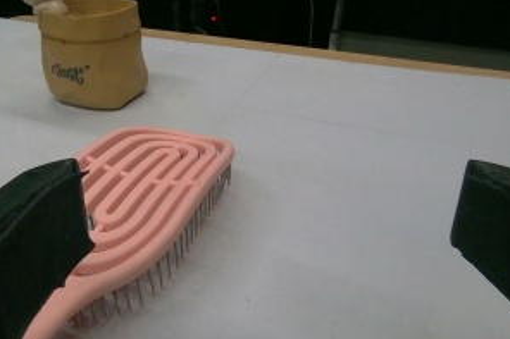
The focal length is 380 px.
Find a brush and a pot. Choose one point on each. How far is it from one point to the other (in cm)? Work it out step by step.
Brush: at (145, 188), depth: about 16.8 cm
Pot: at (90, 50), depth: about 27.8 cm
Offset across the image: about 11.7 cm
Depth offset = 27.8 - 16.8 = 11.0 cm
Straight-line distance = sqrt(offset across the image^2 + depth offset^2) = sqrt(11.7^2 + 11.0^2) = 16.1 cm
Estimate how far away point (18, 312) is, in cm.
6.4
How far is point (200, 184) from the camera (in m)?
0.16
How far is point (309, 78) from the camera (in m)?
0.37
